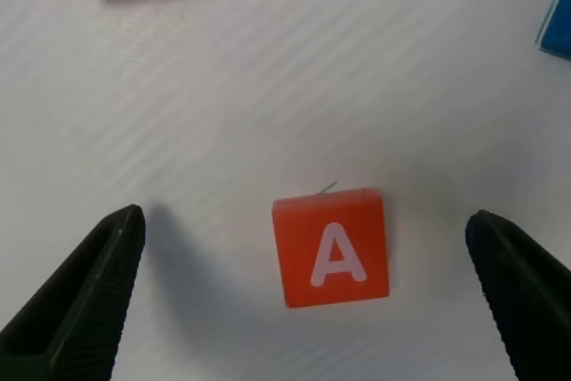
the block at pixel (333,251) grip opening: 0.029 meters.
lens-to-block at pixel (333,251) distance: 0.118 meters.
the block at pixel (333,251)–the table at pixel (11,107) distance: 0.102 meters.
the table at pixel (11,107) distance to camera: 0.124 meters.
